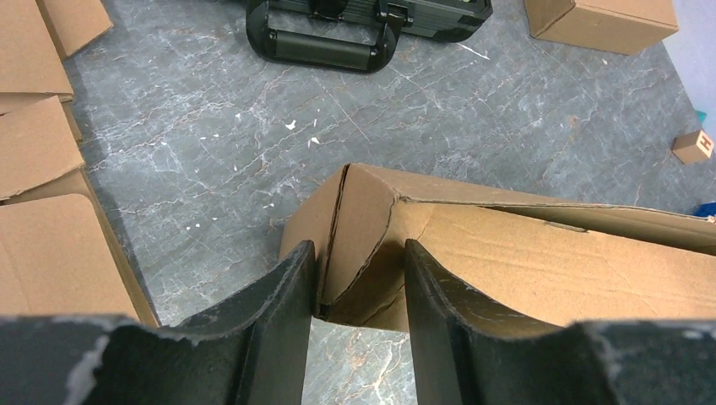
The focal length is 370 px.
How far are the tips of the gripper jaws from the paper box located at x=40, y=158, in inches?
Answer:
Around 9.4 in, I'd say.
